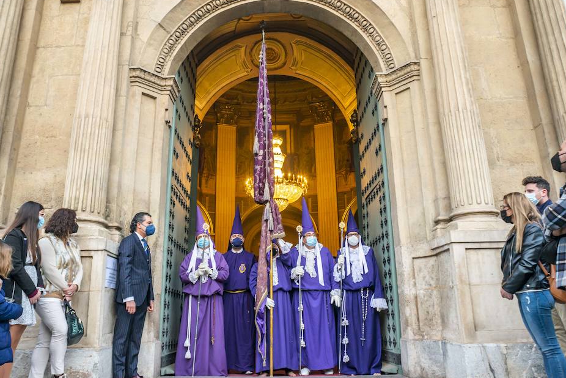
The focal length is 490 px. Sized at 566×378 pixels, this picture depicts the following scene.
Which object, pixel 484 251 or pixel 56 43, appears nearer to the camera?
pixel 484 251

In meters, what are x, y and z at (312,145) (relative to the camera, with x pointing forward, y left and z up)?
(17.94, -1.09, 1.63)

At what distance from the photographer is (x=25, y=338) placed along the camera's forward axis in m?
5.44

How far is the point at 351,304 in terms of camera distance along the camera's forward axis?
7.17 m

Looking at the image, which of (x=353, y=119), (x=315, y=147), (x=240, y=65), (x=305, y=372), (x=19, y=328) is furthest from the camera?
(x=315, y=147)

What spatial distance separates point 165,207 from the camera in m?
6.94

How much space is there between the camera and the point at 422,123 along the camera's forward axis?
671cm

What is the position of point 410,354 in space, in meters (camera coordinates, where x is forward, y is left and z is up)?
(6.20, -1.56, -2.02)

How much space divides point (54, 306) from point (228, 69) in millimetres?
8821

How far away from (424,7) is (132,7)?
4.29 metres

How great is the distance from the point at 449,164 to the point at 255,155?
9.24 ft

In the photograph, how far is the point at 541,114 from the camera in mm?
6589

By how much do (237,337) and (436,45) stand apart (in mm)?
5076

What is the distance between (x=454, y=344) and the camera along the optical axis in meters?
5.45

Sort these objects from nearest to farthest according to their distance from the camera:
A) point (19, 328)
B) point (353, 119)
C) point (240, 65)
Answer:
point (19, 328)
point (353, 119)
point (240, 65)

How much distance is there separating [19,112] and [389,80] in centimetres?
528

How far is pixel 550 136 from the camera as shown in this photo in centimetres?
649

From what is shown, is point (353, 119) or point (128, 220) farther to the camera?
point (353, 119)

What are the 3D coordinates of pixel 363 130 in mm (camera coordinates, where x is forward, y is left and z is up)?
(8730, -1450, 1056)

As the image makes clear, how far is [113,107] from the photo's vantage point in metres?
6.35

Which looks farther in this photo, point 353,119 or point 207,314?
point 353,119

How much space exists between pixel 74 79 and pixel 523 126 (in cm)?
632

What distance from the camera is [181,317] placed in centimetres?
698
